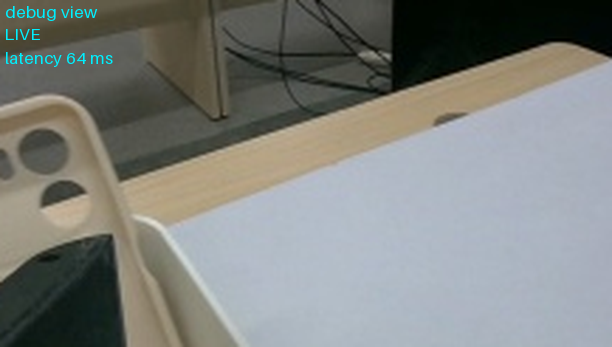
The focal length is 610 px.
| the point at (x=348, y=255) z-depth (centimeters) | 37.0 |
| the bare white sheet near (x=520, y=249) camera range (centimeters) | 37.4 |
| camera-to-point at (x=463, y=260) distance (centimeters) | 36.6 |
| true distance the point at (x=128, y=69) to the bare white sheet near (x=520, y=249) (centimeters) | 202.5 |
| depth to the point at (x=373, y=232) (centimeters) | 38.9 |
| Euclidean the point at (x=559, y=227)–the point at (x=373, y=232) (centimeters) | 12.3 |
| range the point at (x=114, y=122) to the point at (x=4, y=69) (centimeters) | 63.2 |
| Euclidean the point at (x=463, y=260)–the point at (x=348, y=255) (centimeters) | 7.0 |
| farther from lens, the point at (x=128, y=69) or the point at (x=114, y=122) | point at (x=128, y=69) |
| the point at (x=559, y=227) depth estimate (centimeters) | 39.2 |
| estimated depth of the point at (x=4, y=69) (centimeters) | 222.9 |
